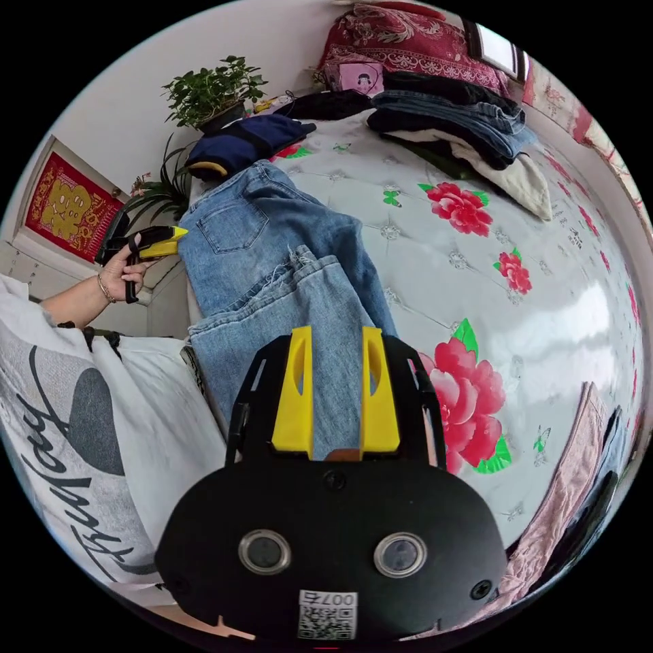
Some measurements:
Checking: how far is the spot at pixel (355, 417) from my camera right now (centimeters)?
Roughly 22.2 cm.
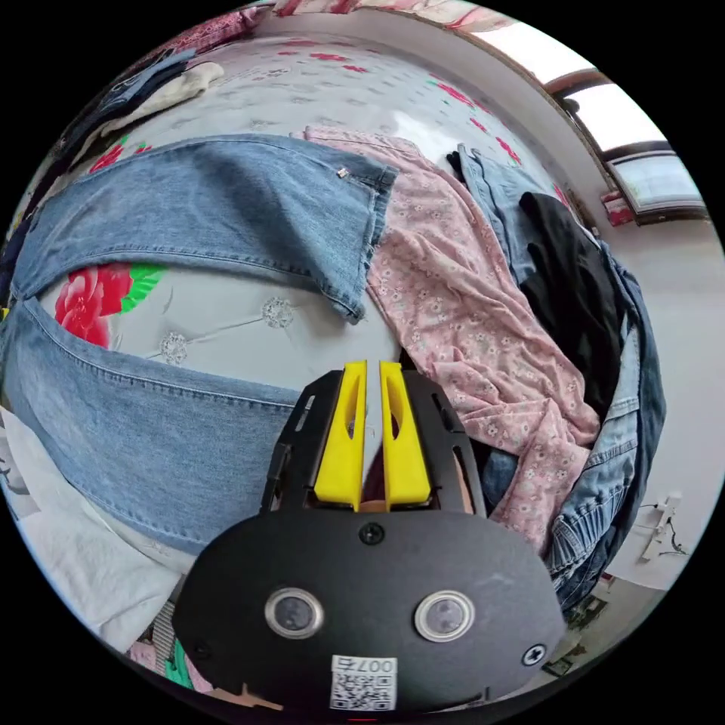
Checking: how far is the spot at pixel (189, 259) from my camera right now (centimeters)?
Roughly 17.0 cm.
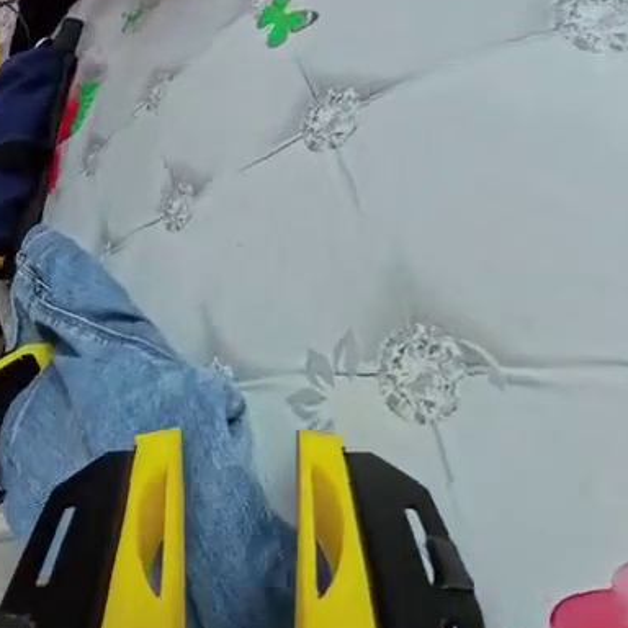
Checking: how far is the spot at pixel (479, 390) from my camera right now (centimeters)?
Roughly 14.5 cm.
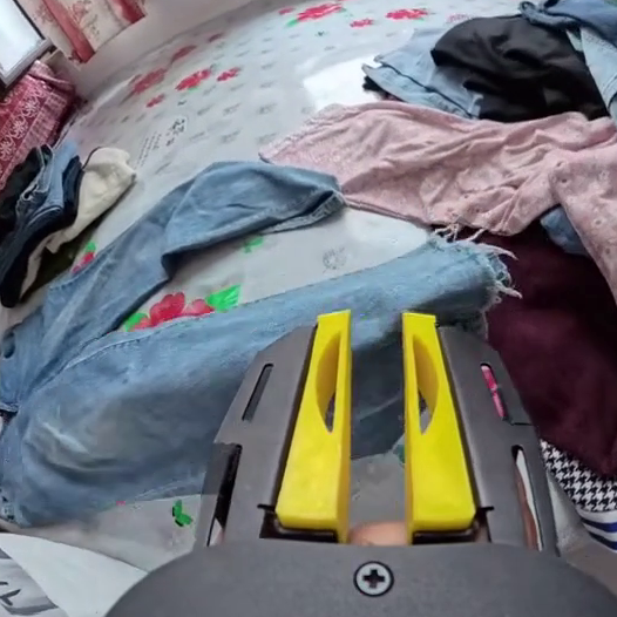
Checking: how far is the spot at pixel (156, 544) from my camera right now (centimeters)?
Roughly 37.4 cm.
